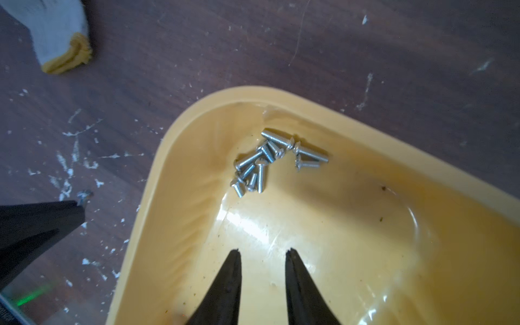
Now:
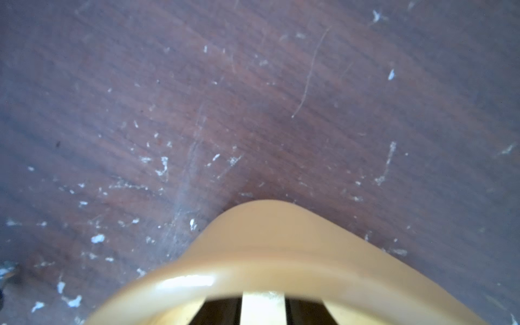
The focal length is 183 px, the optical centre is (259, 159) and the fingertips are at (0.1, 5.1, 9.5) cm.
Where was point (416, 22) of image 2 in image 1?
out of view
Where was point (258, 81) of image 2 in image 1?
[264, 43]
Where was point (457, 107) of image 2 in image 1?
[427, 36]
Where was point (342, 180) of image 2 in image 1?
[329, 109]
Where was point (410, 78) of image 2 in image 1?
[381, 19]
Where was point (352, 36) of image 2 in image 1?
out of view
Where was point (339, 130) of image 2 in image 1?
[325, 70]
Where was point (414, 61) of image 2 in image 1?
[384, 5]
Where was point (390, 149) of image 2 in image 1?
[368, 79]
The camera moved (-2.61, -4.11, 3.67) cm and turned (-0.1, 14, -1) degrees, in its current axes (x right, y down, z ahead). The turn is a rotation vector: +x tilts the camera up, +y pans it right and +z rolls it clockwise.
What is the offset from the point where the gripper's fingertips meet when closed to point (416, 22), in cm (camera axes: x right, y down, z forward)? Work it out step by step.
Match in image 1: out of view, so can't triangulate
Estimated depth: about 8.4 cm
Right of the camera: about 7.2 cm
Down from the camera: about -5.9 cm
From the fingertips = (right, down, depth) - fingertips = (7.2, -5.9, 8.4) - (0.1, 5.1, 9.5) = (7.1, -11.0, -1.1) cm
Between the fingers? no
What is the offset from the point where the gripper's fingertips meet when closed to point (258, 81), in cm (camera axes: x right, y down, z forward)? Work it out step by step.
Match in image 1: (264, 43)
Lens distortion: small, but non-square pixels can throw off triangulation
Estimated depth: about 8.9 cm
Right of the camera: about -0.1 cm
Down from the camera: about -3.6 cm
From the fingertips = (right, down, depth) - fingertips = (-0.1, -3.6, 8.9) - (0.1, 5.1, 9.5) = (-0.2, -8.7, -0.6) cm
Between the fingers? no
